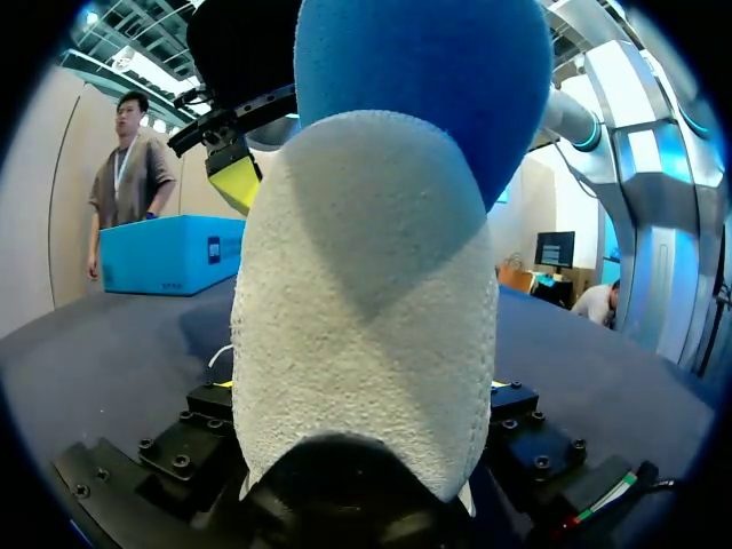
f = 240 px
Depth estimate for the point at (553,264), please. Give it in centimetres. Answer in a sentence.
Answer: Along the camera's viewing axis, the point at (553,264) is 192.5 centimetres out.
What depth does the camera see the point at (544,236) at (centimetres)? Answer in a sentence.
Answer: The point at (544,236) lies at roughly 205.3 centimetres from the camera.
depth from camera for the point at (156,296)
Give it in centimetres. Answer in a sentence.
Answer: From where the picture was taken, the point at (156,296) is about 32.2 centimetres away.
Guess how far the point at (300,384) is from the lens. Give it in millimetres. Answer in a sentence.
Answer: The point at (300,384) appears at a camera distance of 41 millimetres.
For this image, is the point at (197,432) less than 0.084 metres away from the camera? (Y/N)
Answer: Y
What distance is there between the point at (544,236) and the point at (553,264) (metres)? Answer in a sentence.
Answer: Measured in 3D, the distance from the point at (544,236) to the point at (553,264) is 0.344 metres.
